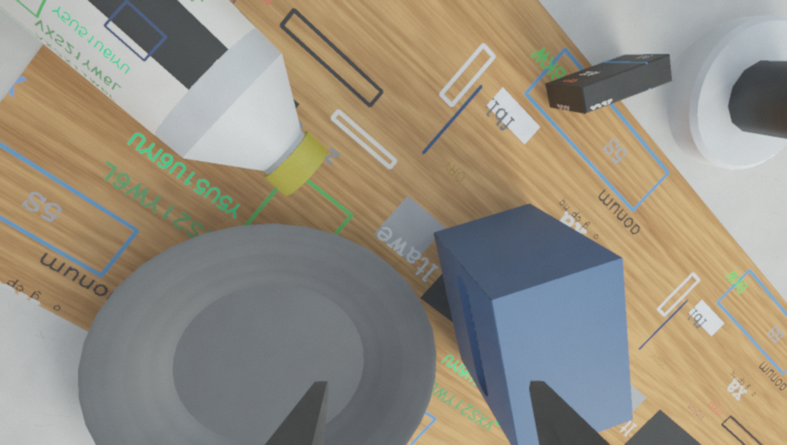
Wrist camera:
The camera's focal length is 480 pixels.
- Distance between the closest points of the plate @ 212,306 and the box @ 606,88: 12.9 cm
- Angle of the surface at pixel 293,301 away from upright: 90 degrees
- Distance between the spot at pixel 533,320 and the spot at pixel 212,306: 17.5 cm
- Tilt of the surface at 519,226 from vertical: 0 degrees
